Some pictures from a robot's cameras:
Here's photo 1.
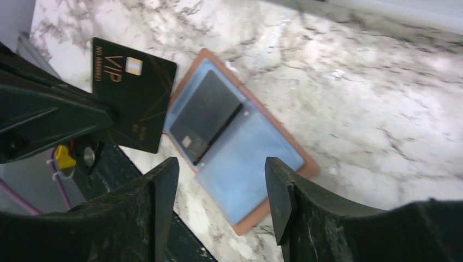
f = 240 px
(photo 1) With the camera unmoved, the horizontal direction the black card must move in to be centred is right.
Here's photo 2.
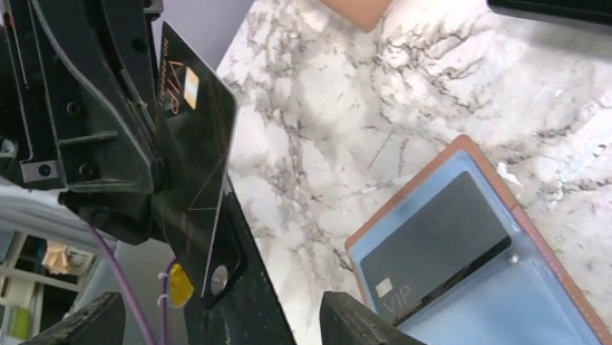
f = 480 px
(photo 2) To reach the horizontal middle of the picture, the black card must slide left.
